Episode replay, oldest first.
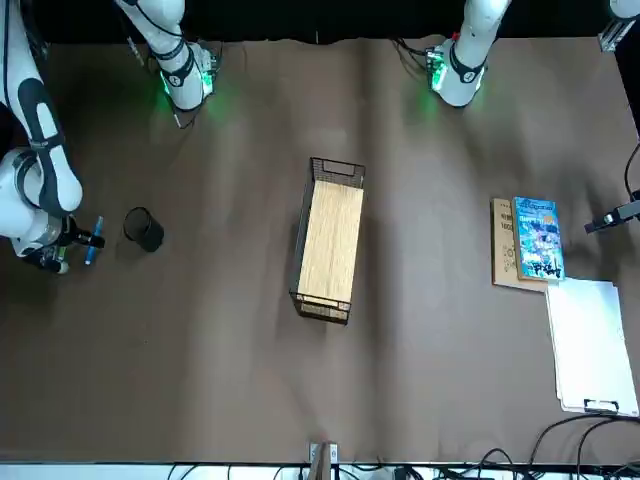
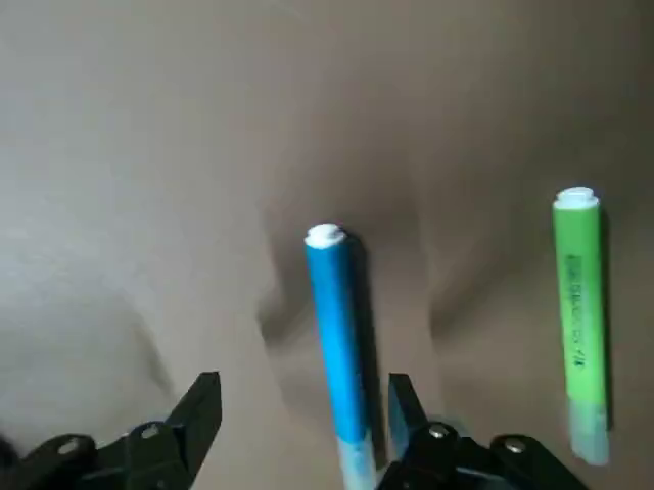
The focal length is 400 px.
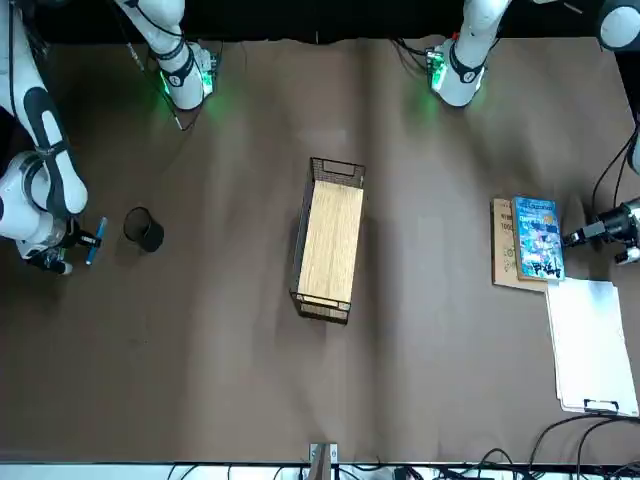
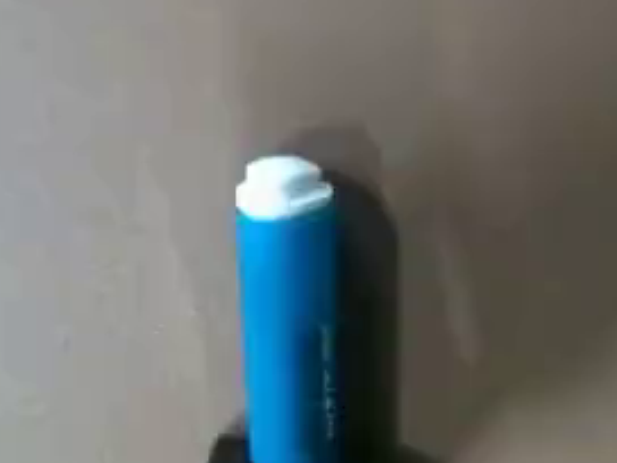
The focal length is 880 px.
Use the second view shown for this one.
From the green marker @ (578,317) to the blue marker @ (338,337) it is 4.0 inches.
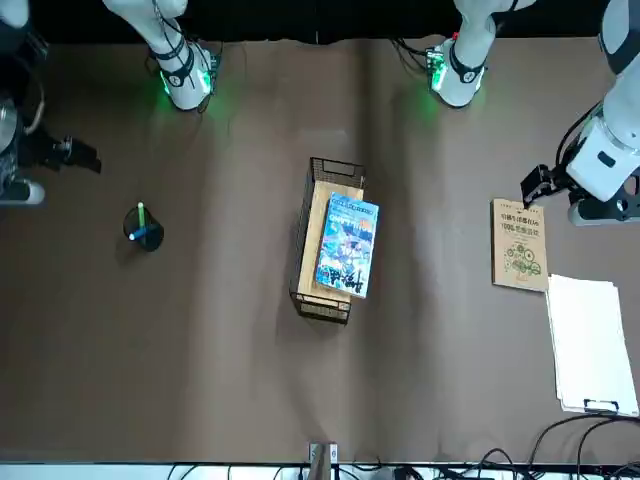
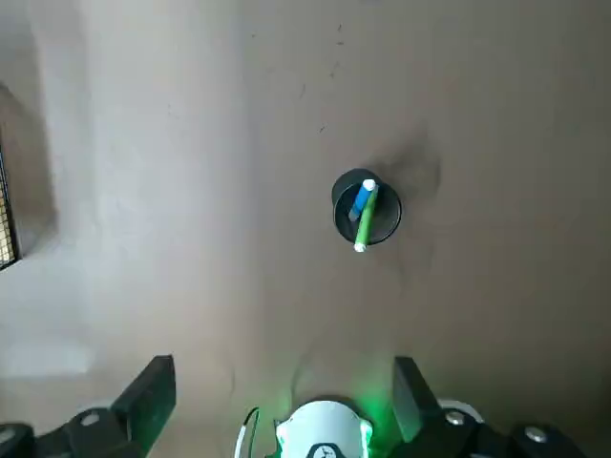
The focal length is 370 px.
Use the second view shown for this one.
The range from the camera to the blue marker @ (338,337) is 6.3 inches.
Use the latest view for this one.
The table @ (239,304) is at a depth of 25.5 inches.
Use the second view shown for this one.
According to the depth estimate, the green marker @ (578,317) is 6.4 inches from the camera.
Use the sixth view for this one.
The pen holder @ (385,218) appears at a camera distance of 19.7 inches.
